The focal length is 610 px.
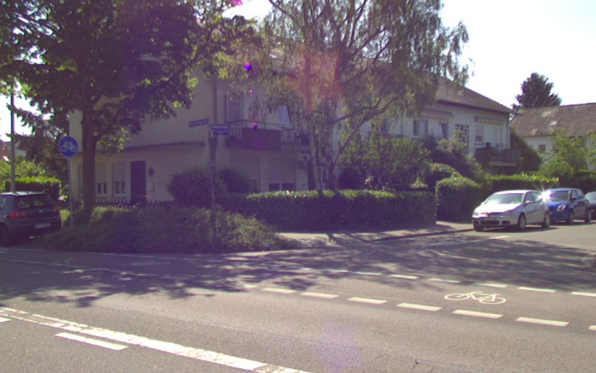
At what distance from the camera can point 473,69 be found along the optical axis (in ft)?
72.0

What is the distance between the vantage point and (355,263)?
12.2 meters

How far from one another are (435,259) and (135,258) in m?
6.63

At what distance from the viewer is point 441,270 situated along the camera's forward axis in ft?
37.3

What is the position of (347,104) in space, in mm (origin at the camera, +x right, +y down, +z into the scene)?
(1845, -3009, 23147)

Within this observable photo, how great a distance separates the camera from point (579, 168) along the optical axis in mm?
41099

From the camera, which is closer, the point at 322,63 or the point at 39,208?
the point at 39,208

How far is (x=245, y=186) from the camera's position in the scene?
24049 mm

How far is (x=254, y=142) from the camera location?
25.9 metres

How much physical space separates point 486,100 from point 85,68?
35828 millimetres

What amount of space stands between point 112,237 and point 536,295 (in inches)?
427

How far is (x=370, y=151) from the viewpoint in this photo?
25.8m

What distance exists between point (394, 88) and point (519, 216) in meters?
6.41

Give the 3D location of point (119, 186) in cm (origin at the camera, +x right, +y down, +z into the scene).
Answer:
(-897, -2, 3004)

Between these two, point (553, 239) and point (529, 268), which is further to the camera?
point (553, 239)

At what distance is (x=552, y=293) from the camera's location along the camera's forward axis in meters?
8.74

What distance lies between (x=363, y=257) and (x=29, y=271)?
23.1ft

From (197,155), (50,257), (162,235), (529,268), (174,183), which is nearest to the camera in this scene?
(529,268)

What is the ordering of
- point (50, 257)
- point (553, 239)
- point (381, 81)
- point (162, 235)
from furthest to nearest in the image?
point (381, 81) > point (553, 239) > point (162, 235) > point (50, 257)

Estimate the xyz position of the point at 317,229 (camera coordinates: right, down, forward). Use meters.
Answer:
(0.66, 1.42, 20.82)

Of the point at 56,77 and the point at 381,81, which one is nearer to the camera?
the point at 56,77

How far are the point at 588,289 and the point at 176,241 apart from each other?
9.61 m

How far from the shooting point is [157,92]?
18274 millimetres
